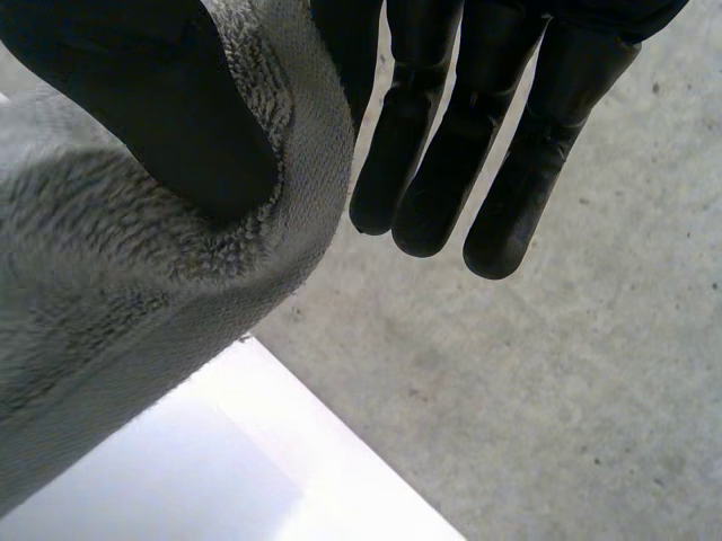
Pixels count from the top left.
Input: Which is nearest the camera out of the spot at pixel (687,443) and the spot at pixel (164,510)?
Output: The spot at pixel (164,510).
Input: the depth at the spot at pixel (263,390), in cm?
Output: 60.0 centimetres.
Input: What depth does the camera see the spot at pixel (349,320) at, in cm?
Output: 64.2 centimetres.
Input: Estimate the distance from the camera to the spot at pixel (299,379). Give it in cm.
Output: 66.6 centimetres.
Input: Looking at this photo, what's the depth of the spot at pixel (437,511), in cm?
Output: 63.4 centimetres.
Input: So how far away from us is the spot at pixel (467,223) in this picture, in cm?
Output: 58.9 centimetres.
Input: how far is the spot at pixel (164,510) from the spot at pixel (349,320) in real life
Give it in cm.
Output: 33.2 centimetres.
